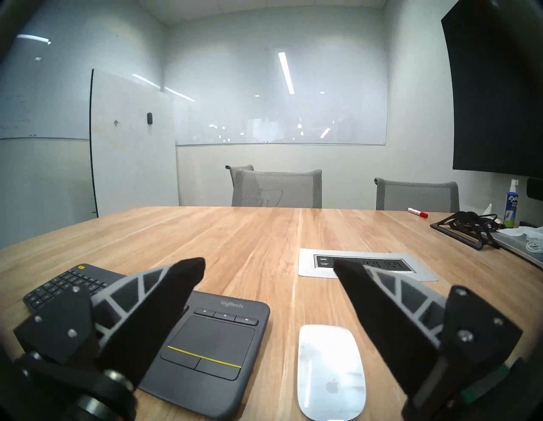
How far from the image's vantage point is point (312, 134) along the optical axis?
98.55 inches

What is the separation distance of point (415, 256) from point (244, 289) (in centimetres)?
37.3

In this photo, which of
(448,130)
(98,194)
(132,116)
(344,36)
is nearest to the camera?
(448,130)

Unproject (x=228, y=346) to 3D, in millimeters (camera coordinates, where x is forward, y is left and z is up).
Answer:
(184, 38, -135)

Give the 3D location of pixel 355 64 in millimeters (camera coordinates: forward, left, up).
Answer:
(2268, -1054, 1713)

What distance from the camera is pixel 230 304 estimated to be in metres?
0.244

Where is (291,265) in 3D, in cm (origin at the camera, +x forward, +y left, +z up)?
(38.5, -4.4, -11.3)

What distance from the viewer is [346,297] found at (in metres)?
0.288

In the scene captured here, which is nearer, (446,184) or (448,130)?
(446,184)

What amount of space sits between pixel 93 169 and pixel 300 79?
2.428 m

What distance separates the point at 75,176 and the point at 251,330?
2332 millimetres

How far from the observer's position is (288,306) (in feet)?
0.886

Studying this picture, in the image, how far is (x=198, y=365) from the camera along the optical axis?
16.1 centimetres

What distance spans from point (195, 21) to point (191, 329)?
3712mm

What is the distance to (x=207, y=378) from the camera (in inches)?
5.88

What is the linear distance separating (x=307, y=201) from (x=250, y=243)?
593mm

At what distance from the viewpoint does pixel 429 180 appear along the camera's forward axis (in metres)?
1.500

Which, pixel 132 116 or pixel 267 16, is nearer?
pixel 132 116

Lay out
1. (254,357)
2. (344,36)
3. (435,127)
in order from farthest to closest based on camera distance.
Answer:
(344,36)
(435,127)
(254,357)

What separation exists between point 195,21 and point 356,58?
2297mm

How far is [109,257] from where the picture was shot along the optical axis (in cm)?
39.6

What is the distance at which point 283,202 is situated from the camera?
1.051 metres

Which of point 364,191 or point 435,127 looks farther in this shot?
point 364,191
